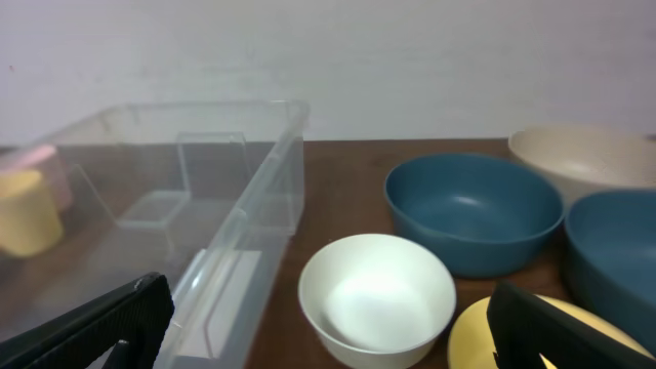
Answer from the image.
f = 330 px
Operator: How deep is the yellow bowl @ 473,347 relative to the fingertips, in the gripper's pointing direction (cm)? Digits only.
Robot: 9.5
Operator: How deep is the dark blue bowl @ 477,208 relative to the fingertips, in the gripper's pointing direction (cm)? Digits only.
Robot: 27.7
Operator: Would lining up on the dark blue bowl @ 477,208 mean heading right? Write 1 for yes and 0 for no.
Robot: 1
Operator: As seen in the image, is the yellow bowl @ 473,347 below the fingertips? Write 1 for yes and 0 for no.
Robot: 1
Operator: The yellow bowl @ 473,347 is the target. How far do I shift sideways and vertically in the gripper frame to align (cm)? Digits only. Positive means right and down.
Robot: [10.5, 13.4]
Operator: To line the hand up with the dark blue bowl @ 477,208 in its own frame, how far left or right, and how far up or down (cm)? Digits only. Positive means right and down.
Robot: [18.0, 12.1]
